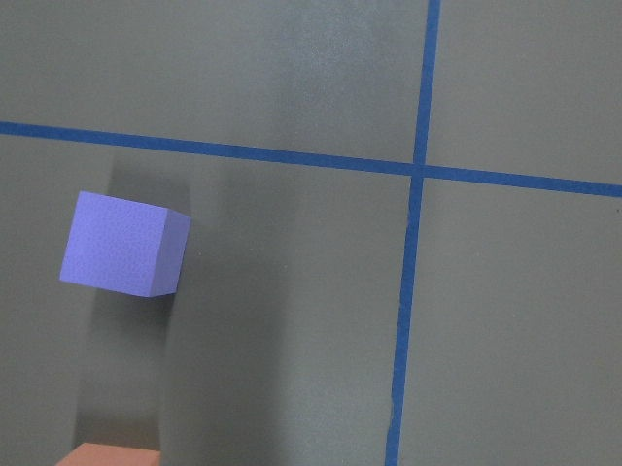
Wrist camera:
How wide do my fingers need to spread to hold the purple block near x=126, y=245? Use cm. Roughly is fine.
8cm
